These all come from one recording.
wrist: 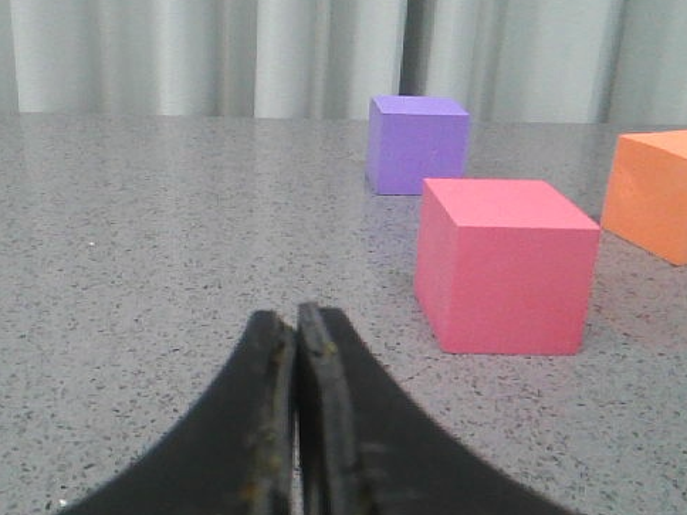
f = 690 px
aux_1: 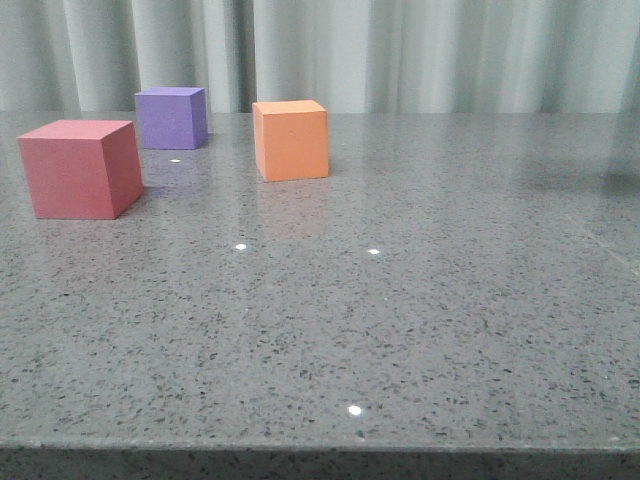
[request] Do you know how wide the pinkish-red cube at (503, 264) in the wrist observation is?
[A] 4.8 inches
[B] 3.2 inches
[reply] [B] 3.2 inches
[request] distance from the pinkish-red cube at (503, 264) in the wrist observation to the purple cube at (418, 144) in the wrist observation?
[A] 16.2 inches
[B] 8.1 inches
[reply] [B] 8.1 inches
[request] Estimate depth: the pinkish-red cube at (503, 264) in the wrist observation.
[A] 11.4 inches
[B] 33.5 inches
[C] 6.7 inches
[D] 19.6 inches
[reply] [A] 11.4 inches
